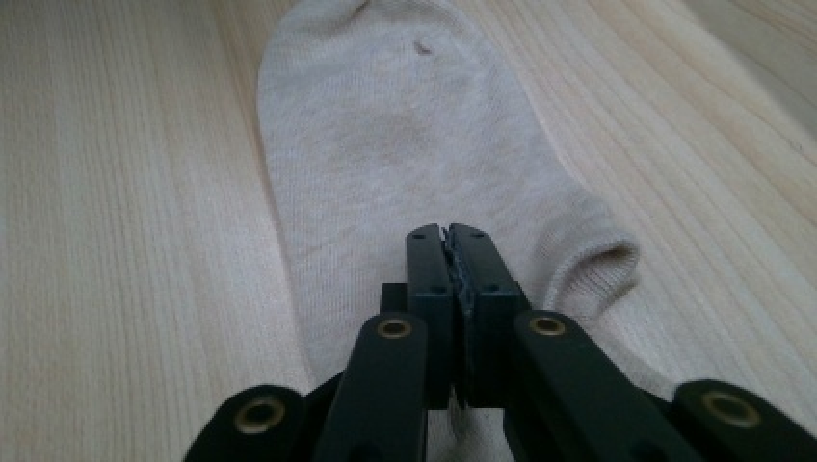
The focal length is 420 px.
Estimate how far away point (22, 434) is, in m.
0.108
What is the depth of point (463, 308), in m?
0.075
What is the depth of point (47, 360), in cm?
11.4
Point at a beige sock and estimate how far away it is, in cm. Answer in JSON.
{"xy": [407, 149], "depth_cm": 11.6}
